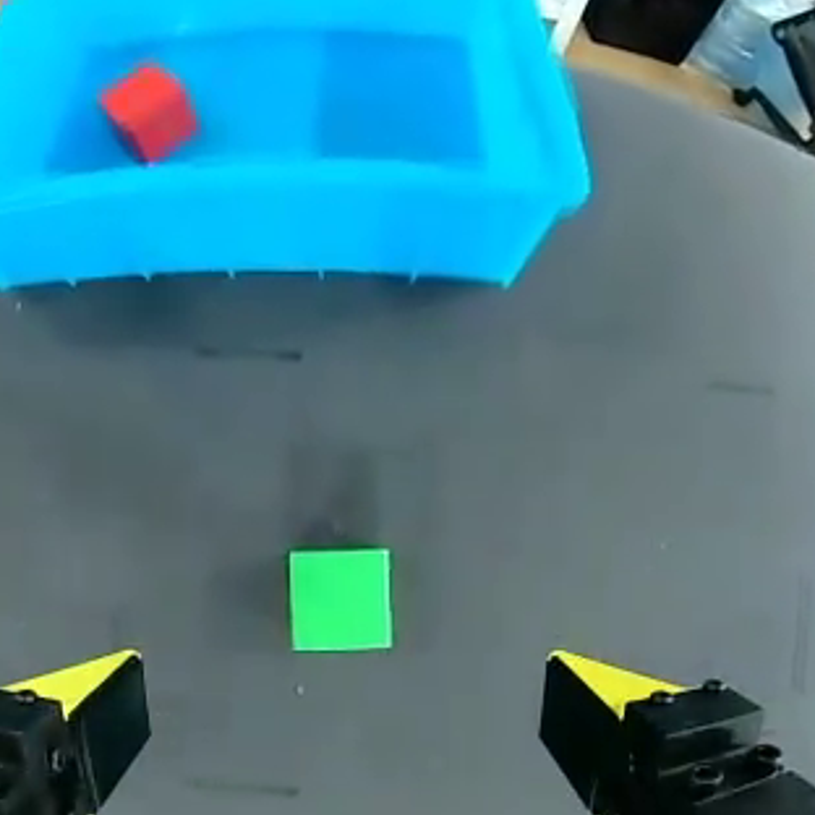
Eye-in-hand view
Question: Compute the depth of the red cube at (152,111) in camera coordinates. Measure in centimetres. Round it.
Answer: Estimated at 17 centimetres.

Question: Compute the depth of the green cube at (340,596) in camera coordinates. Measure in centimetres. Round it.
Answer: Estimated at 15 centimetres.

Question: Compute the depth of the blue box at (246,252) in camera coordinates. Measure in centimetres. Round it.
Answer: Estimated at 18 centimetres.

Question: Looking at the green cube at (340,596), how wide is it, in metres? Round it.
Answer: It's about 0.03 metres across.

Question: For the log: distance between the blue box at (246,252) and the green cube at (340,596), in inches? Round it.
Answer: Straight line: 5 inches.

